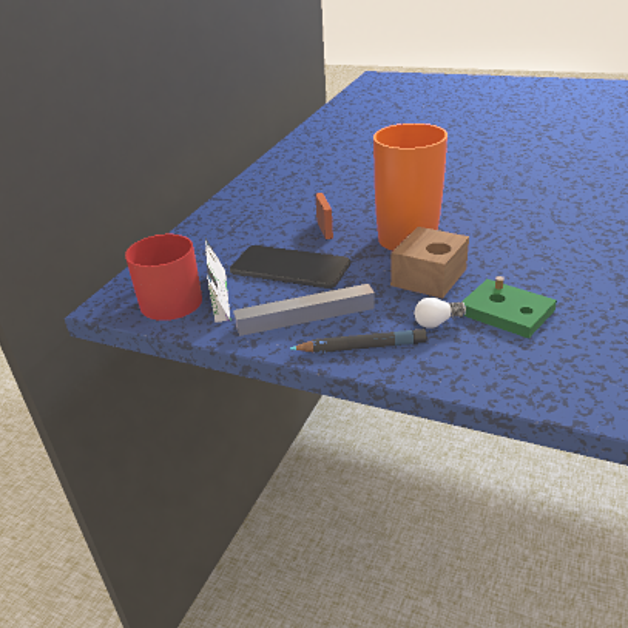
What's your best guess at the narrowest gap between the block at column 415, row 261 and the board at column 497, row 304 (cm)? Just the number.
3.1
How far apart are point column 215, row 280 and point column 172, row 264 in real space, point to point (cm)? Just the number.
6.2
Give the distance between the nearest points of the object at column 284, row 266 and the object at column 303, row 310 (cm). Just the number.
3.9
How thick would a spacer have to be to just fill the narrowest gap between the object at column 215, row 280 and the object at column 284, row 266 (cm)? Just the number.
0.7
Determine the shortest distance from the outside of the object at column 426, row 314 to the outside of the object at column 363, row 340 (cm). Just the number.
0.9
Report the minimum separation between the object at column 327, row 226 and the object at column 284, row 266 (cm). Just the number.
5.0
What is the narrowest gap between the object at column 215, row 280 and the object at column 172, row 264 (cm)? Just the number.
1.3
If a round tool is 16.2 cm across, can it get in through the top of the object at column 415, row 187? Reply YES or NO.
NO
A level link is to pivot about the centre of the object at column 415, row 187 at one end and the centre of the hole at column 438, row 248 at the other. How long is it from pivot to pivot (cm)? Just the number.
12.0
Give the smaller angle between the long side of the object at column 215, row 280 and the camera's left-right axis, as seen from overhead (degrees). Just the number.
81
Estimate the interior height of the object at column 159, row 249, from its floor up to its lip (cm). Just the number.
7.1
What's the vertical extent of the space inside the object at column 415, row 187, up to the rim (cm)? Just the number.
13.5
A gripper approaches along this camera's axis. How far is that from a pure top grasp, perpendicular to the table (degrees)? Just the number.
57
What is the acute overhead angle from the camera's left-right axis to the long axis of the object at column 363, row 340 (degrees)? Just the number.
4
